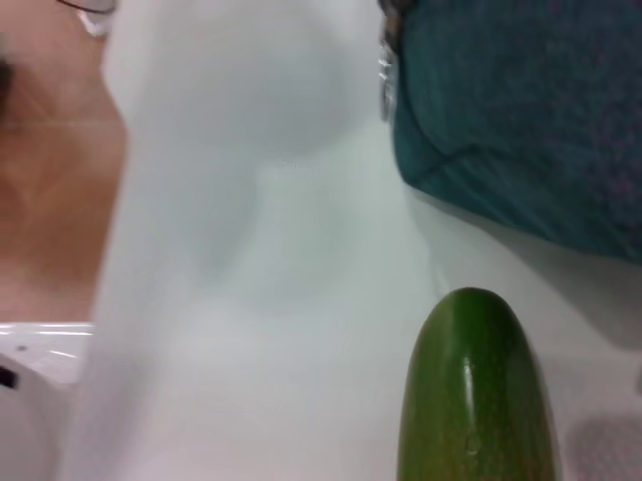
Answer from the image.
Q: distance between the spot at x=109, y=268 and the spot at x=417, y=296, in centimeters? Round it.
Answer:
14 cm
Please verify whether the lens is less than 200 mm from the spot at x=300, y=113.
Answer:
no
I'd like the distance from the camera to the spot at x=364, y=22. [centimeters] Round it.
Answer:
31 cm
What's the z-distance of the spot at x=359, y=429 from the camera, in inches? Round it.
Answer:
9 in
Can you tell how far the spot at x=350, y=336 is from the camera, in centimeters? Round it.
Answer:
25 cm
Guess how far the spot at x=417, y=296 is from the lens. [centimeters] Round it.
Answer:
25 cm
